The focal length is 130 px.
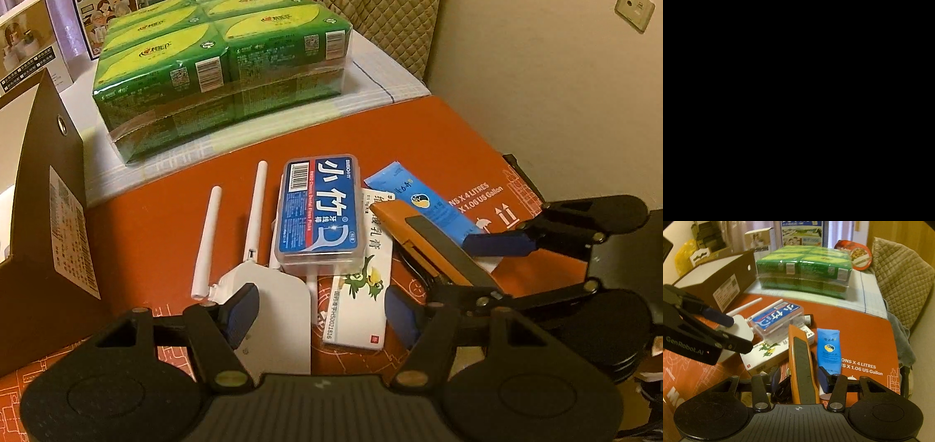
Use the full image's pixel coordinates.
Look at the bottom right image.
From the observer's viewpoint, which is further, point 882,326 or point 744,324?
point 882,326

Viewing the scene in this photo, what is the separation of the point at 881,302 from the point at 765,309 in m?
0.333

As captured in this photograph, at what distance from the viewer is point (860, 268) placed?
455 millimetres

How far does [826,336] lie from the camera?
24.3 centimetres

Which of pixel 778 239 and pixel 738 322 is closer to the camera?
pixel 738 322

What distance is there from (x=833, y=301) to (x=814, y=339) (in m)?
0.137

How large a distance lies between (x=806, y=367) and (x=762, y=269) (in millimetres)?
304

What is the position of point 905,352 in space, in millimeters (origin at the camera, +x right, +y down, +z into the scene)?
(518, 68, 457)

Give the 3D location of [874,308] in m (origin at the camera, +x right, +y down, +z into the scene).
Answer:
(0.209, -0.084, 0.301)

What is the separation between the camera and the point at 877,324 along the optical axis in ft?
0.866

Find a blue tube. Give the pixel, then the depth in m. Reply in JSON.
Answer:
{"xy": [828, 350], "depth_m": 0.214}

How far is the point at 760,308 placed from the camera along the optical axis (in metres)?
0.313

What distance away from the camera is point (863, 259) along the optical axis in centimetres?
42.2

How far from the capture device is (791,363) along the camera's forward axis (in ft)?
0.550

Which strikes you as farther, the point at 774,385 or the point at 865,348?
the point at 865,348

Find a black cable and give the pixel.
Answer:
[781, 389]

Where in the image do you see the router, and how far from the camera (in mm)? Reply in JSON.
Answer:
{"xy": [742, 326], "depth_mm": 207}

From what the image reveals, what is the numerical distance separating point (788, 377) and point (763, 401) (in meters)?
0.118

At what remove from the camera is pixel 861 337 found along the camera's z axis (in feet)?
0.793

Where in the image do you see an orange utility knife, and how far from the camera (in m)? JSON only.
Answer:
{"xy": [802, 368], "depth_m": 0.164}

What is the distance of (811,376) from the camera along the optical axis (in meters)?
0.162
